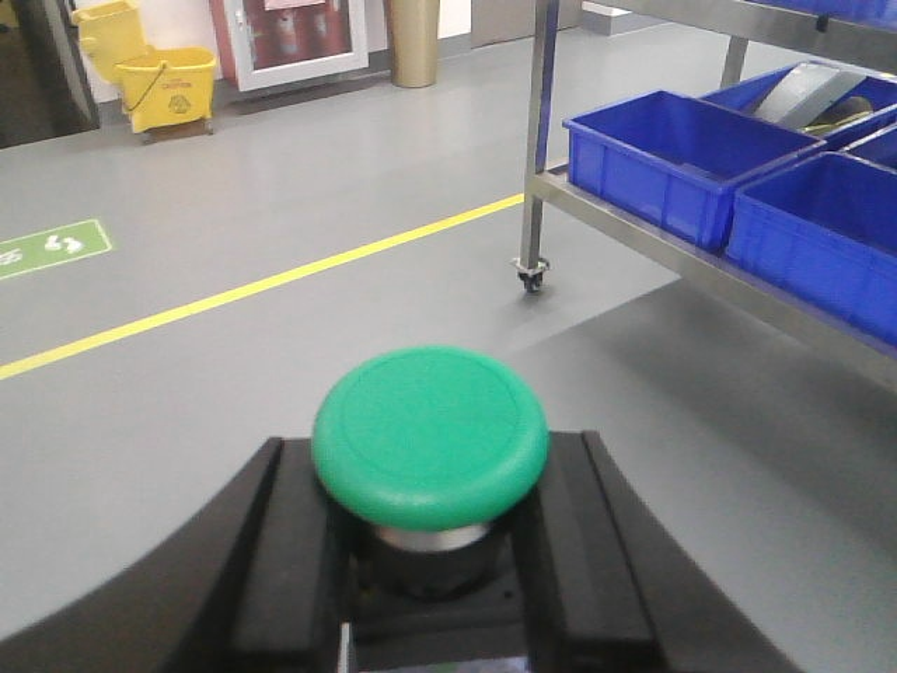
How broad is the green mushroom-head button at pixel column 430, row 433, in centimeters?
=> 3.5
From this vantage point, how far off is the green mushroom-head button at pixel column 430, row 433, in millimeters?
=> 103
